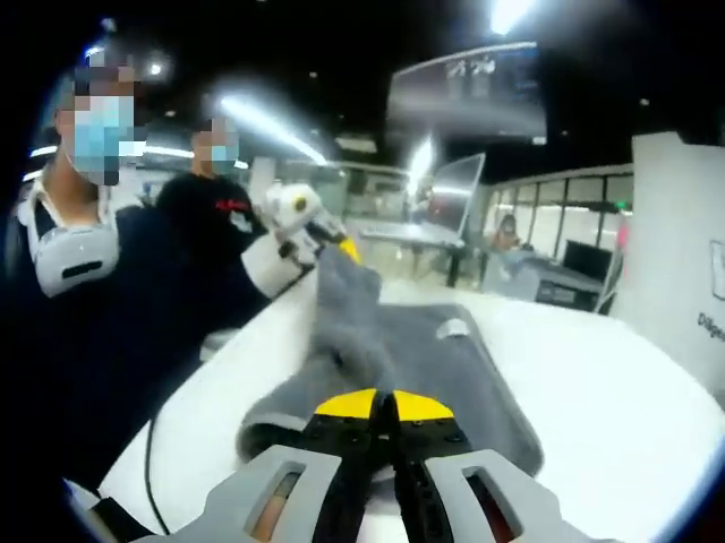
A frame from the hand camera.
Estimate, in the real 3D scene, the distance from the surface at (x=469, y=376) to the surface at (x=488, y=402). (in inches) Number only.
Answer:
1.6
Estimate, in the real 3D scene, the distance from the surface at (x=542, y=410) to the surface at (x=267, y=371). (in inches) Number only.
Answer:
12.6
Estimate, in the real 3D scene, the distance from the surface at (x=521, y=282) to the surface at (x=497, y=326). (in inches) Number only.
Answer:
76.3
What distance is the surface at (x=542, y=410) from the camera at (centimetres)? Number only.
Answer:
20.8
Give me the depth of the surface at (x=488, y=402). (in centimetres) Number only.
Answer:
18.4
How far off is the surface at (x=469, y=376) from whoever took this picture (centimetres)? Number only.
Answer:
22.2
